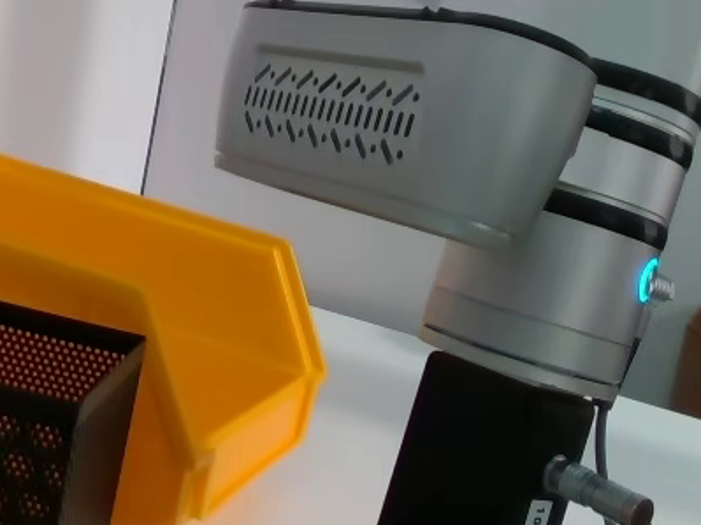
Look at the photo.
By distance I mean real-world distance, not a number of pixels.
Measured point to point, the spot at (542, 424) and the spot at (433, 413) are 1.2 inches apart.
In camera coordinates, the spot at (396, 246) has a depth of 34.0 inches.
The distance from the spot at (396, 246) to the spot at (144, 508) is 18.4 inches.
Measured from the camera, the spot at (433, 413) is 11.9 inches away.
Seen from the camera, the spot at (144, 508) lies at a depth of 16.7 inches.
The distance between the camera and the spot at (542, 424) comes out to 11.4 inches.
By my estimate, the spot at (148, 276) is 21.3 inches from the camera.
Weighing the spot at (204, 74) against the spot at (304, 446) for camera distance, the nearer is the spot at (304, 446).
